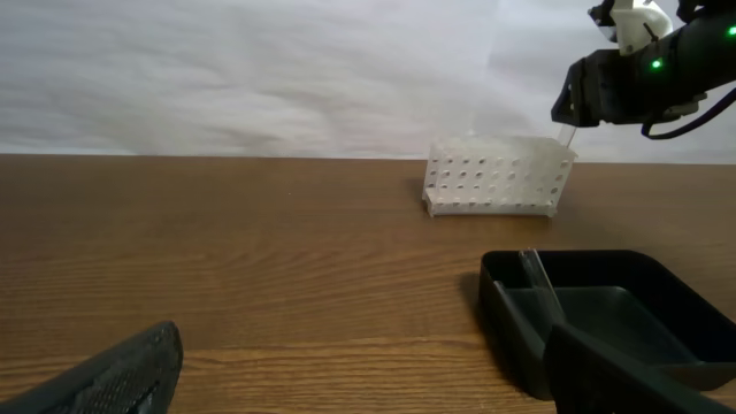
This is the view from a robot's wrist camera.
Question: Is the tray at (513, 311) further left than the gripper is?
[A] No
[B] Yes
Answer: A

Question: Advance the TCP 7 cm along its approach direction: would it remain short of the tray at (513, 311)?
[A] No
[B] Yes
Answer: B

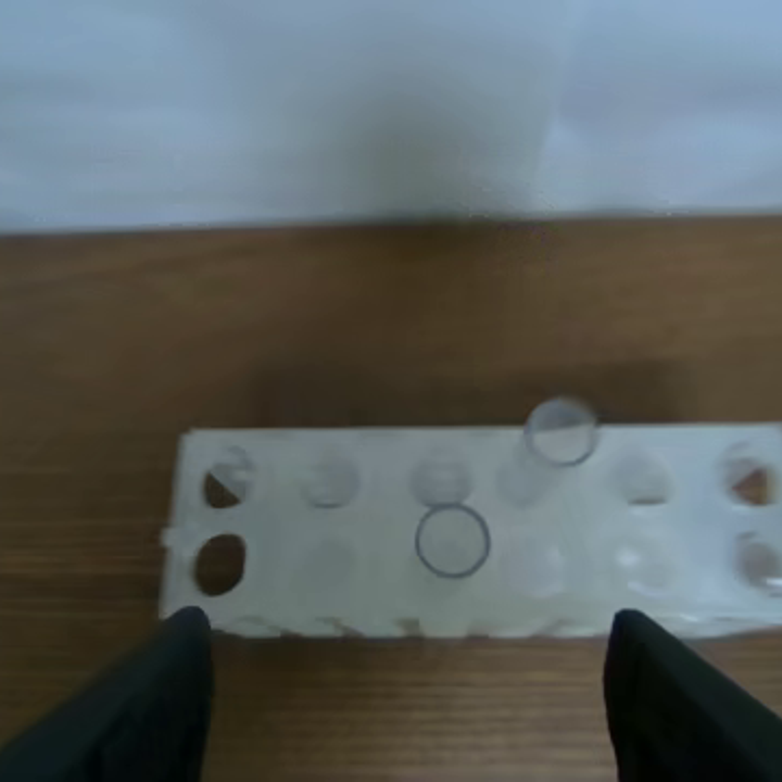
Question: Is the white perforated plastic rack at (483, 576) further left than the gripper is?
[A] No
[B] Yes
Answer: A

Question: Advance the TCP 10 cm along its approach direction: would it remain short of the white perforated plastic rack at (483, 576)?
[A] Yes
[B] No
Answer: B

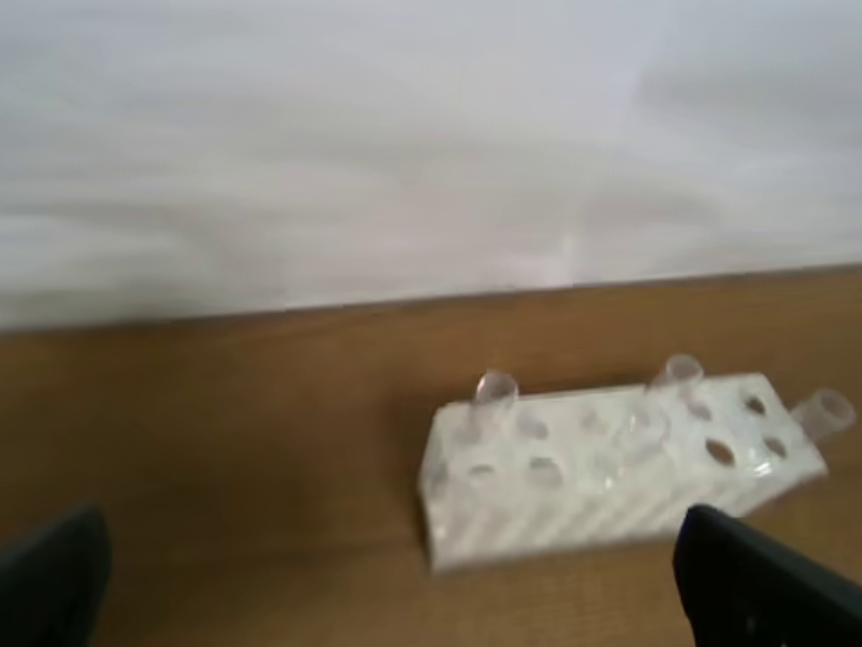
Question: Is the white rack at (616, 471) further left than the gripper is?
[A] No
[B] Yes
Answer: A

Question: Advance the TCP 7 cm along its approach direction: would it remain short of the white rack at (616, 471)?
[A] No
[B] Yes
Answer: B

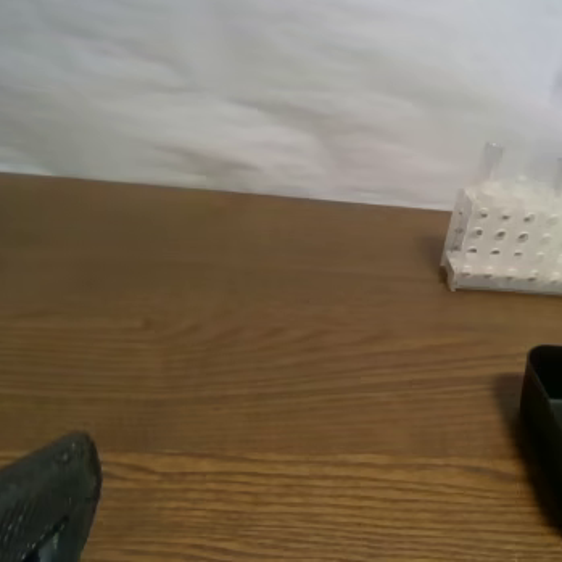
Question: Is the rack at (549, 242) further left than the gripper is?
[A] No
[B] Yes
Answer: A

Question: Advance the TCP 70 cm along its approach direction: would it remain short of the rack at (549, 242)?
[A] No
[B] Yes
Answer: A

